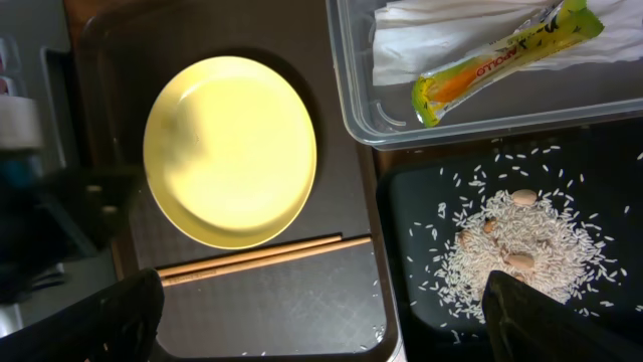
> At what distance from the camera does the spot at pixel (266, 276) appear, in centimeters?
33.3
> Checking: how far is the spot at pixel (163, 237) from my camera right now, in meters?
0.359
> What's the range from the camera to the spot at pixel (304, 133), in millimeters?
310
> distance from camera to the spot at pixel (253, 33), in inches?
12.4
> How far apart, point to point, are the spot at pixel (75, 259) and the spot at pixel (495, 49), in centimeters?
35.5
